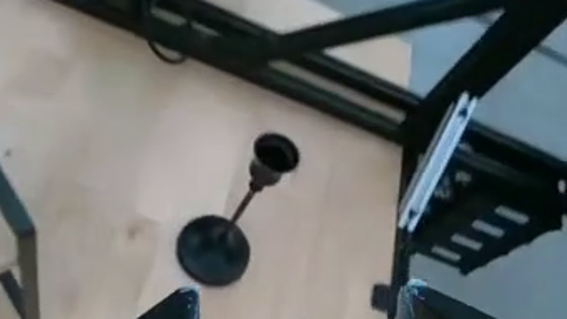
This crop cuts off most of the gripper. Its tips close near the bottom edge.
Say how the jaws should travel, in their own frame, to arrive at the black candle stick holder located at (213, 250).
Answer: 1.6 in to the left, then 5.6 in down, then 13.7 in forward
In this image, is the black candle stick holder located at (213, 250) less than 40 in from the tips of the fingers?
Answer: yes
